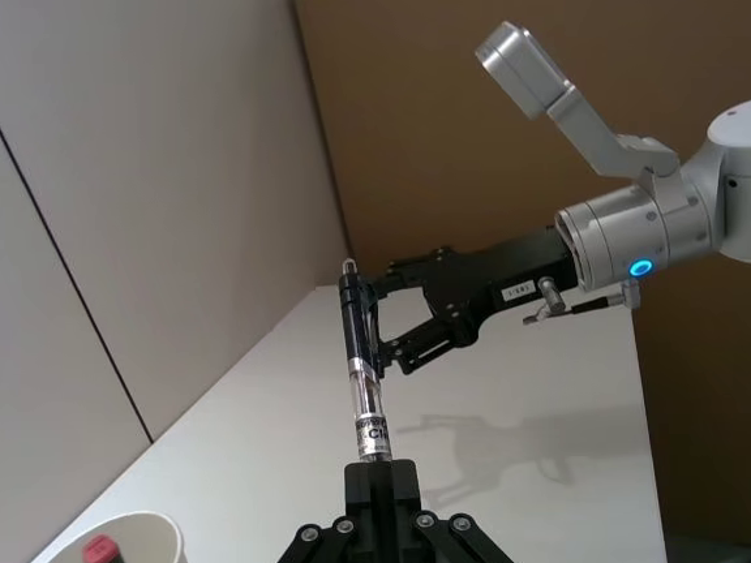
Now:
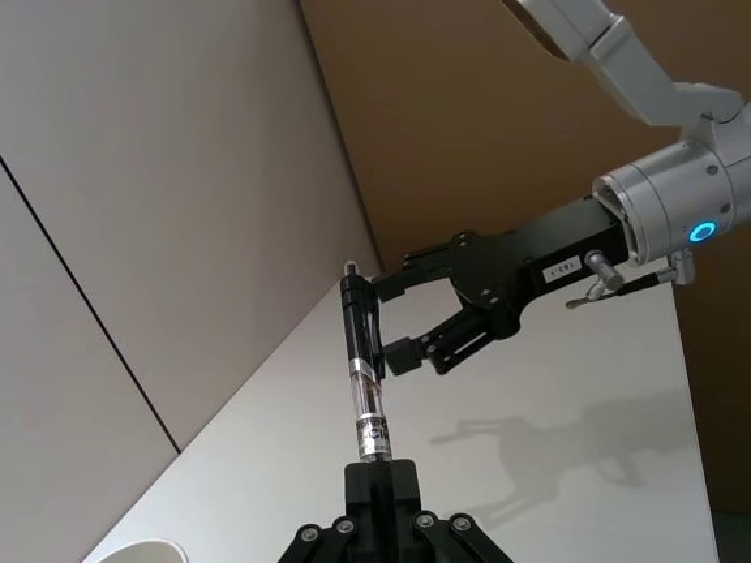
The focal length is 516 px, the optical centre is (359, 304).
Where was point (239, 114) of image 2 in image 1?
[233, 116]
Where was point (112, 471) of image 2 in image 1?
[85, 455]
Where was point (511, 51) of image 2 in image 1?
[496, 83]
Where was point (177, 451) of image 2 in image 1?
[150, 441]
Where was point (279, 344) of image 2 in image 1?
[255, 344]
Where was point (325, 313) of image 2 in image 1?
[301, 317]
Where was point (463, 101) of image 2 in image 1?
[447, 125]
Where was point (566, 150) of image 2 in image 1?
[540, 180]
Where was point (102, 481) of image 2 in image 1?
[74, 465]
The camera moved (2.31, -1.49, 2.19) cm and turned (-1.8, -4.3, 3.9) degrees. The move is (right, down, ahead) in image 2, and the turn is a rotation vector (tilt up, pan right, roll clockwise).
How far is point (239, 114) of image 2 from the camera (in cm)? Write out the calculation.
In image 1: (233, 116)
Lens distortion: small
Without the rotation = (233, 116) rotated by (1.8, 4.3, -3.9) degrees = (259, 108)
Disparity in x = 259 − 239 = 20 px
Pixels from centre = 259 − 359 = -100 px
Depth = (focal length × move right − pixels from centre × move ahead) / disparity = (516 × 2.31 − (-100) × 2.19) / 20 = (1191.96 − (-219)) / 20 = 1410.96 / 20 = 70.5 cm
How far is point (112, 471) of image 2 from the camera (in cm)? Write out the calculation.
In image 1: (85, 455)
Lens distortion: small
Without the rotation = (85, 455) rotated by (1.8, 4.3, -3.9) degrees = (145, 449)
Disparity in x = 145 − 112 = 33 px
Pixels from centre = 145 − 359 = -214 px
Depth = (focal length × move right − pixels from centre × move ahead) / disparity = (516 × 2.31 − (-214) × 2.19) / 33 = (1191.96 − (-468.66)) / 33 = 1660.62 / 33 = 50.3 cm
